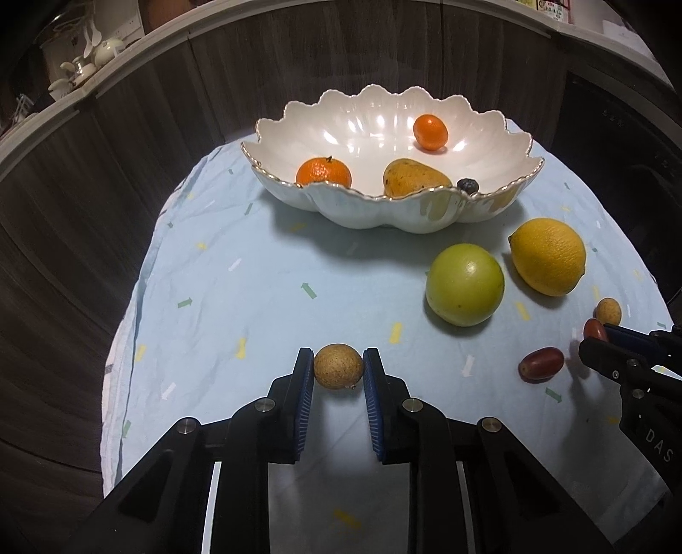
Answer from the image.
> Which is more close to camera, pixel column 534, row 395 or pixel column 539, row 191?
Pixel column 534, row 395.
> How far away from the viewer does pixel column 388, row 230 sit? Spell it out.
Twenty-one centimetres.
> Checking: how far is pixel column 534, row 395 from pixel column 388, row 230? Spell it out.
Sixteen centimetres.
